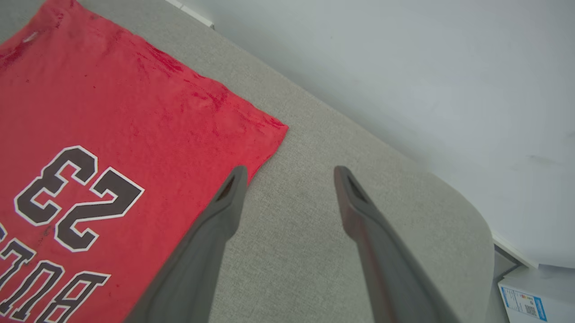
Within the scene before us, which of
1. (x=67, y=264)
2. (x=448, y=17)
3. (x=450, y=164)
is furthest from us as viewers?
(x=450, y=164)

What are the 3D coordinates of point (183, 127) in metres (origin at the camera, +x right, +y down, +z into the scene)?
(-0.119, -0.036, 0.254)

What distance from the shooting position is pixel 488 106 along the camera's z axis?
342 mm

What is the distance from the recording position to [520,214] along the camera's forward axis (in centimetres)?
49.6

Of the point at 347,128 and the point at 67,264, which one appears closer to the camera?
the point at 67,264

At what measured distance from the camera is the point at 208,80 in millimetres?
283

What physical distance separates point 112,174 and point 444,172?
0.638m

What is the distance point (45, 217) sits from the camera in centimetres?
19.8

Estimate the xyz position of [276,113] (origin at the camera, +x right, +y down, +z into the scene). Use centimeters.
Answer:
(-1.1, -6.0, 29.6)

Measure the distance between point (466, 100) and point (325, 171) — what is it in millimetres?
283

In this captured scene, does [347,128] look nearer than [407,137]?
Yes

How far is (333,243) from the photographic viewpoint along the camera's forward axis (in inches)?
10.18

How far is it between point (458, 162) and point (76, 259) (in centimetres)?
64.6

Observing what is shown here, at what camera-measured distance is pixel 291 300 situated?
0.231 metres

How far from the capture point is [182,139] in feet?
0.817

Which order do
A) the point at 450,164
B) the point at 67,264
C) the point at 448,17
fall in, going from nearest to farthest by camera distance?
the point at 67,264 → the point at 448,17 → the point at 450,164

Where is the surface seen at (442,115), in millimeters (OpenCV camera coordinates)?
(292, -79, 400)

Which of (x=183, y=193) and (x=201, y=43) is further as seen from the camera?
(x=201, y=43)

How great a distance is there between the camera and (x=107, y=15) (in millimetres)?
281

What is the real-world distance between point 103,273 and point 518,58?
54.0cm

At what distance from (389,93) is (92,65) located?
46.4cm

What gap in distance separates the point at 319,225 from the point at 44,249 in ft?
0.902

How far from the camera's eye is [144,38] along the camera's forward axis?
0.283 m
